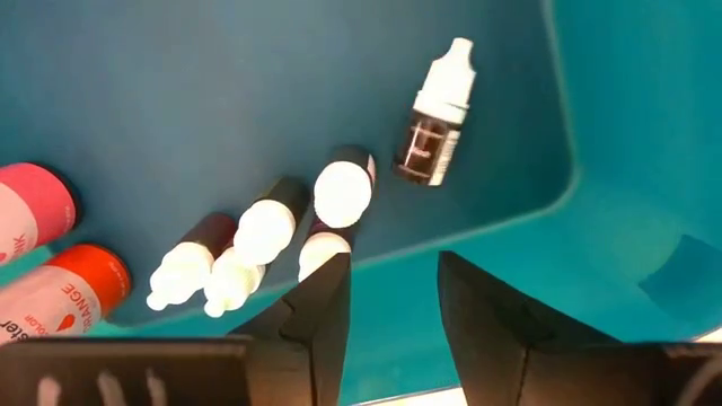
Question: Tap the small dark food coloring bottle at pixel (422,158) on its left side, camera view. Does the small dark food coloring bottle at pixel (422,158) end up closer or farther, relative to the white cap at pixel (234,281)?
A) farther B) closer
Answer: A) farther

Question: If you stood in front of the camera looking at it, would the white cap at pixel (234,281) be on your right?
A) yes B) no
Answer: A) yes

Question: Going from the top of the image toward the bottom, which do you get to later: the small dark food coloring bottle at pixel (422,158) or the white cap at pixel (234,281)?
A) the white cap B) the small dark food coloring bottle
Answer: A) the white cap

